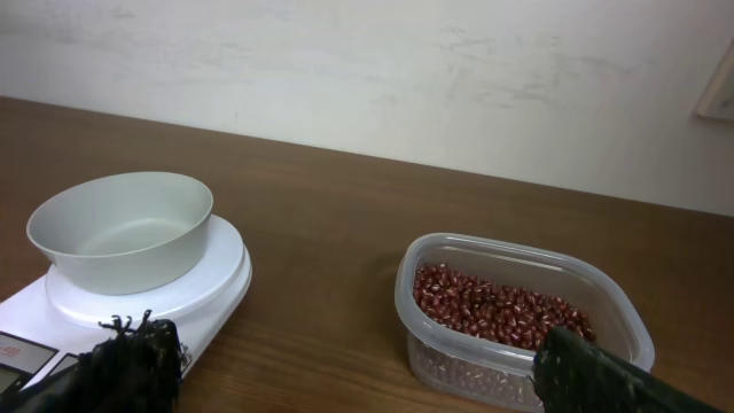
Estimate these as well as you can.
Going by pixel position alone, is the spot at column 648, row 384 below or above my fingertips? below
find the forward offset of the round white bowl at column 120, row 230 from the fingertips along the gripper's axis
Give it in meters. 0.213
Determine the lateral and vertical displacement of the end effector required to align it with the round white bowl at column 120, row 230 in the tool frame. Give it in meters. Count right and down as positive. (-0.214, 0.082)
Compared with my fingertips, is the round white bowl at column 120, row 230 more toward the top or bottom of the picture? top
